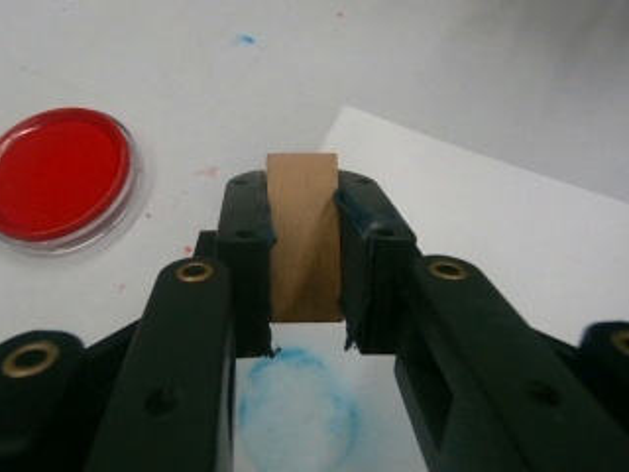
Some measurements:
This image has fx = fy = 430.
Q1. i need the depth for the surface at (486,197)
Use mm. A rough figure will do. Don't use digits.
A1. two hundred seven millimetres

Q2. Give the depth of the surface at (352,160) relative to the camera. Use mm. A rough figure will do. Don't use digits.
A2. two hundred sixteen millimetres

Q3. Estimate how far the surface at (321,79) lies from the surface at (111,248) in the physical scene. Use mm. A rough figure will do. Don't use digits.
A3. one hundred forty-four millimetres

Q4. What's the depth of the surface at (111,248) in this frame? Use mm. A rough figure will do. Don't use digits.
A4. one hundred ninety-three millimetres

Q5. Please identify which of the surface at (584,276) and the surface at (321,79) is nearest the camera.
A5. the surface at (584,276)

Q6. I want to know how far the surface at (582,231) is from the camera. Use mm. A rough figure will do. Don't use digits.
A6. two hundred millimetres

Q7. So how far is the surface at (498,229) from the surface at (486,197)? Use mm. A rough figure will do. Don't use digits.
A7. seventeen millimetres

Q8. please estimate depth for the surface at (498,229)
Use mm. A rough figure will do. Don't use digits.
A8. two hundred millimetres

